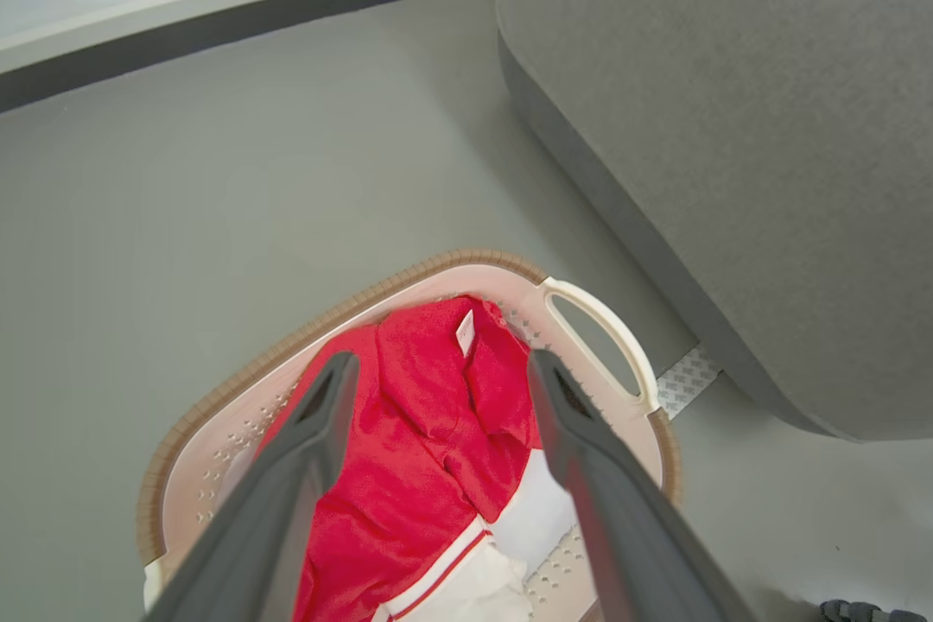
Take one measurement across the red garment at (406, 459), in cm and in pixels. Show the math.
Physical size ≈ 16.6 cm
Opposite edges: (382, 322), (426, 570)
Size in pixels = √((426 - 382)² + (570 - 322)²) = 252 px
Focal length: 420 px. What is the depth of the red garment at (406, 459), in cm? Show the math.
Distance = focal length · physical size / size in pixels = 420 · 16.6 / 252 = 27.7 cm
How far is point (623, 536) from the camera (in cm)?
6.1
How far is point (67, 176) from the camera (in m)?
0.42
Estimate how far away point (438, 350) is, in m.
0.31
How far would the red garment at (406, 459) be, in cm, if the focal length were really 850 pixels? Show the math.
Distance = focal length · physical size / size in pixels = 850 · 16.6 / 252 = 56.0 cm
